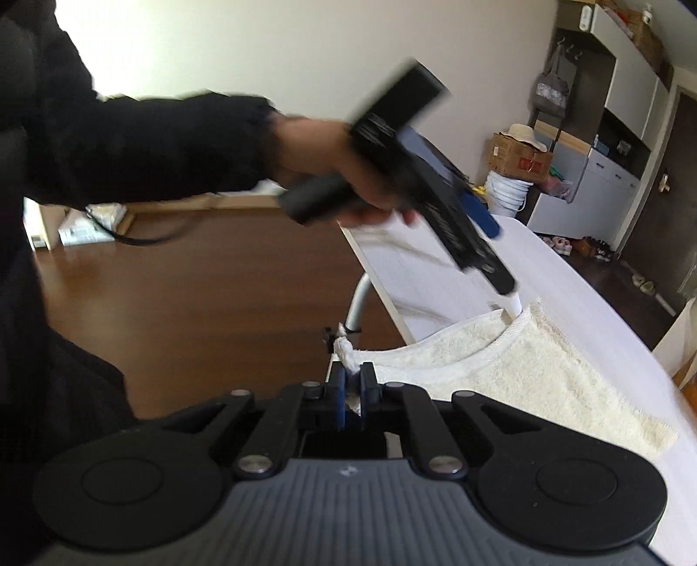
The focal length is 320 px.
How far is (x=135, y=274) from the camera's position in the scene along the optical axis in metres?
1.221

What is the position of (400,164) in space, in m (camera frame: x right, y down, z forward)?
(0.035, -0.089, 0.209)

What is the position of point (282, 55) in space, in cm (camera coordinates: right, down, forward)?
(-33.1, -116.4, 124.5)

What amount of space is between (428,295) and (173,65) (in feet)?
5.458

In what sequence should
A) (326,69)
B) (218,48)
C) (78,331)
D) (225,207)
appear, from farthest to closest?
(225,207), (326,69), (218,48), (78,331)

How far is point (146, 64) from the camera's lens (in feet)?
3.457

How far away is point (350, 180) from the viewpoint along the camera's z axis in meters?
0.234

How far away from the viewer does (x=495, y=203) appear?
1.861 meters

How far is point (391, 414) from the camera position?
0.095m

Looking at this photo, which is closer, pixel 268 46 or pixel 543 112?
pixel 268 46

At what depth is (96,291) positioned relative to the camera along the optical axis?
3.594 feet

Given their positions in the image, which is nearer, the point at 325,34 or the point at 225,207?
the point at 325,34

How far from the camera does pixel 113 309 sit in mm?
1046

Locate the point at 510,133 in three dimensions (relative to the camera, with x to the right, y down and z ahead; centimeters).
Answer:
(103.1, -102.7, 171.6)

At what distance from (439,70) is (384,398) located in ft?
6.392

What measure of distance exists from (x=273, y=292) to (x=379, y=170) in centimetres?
111.8

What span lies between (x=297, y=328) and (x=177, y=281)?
0.574 meters

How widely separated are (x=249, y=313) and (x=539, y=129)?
92.08 inches

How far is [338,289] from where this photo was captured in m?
1.381

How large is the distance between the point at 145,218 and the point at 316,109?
3.733ft

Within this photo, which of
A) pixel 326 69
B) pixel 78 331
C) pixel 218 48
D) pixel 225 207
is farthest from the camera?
pixel 225 207

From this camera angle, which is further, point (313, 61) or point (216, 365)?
point (313, 61)

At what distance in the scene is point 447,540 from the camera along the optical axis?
1.40 inches
